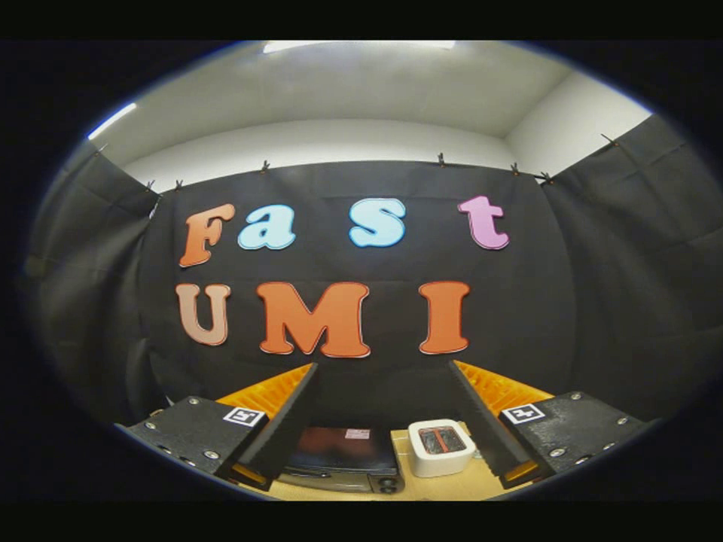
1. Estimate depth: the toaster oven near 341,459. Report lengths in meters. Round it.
~0.43 m.
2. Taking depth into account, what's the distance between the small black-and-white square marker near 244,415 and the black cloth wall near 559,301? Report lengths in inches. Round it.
~40 in.
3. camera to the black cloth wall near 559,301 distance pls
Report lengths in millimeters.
~709 mm.
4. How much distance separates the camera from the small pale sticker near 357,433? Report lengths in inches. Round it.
~22 in.
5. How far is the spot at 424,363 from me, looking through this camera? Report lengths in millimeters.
~664 mm.
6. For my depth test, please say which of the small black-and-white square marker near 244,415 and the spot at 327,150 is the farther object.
The spot at 327,150.
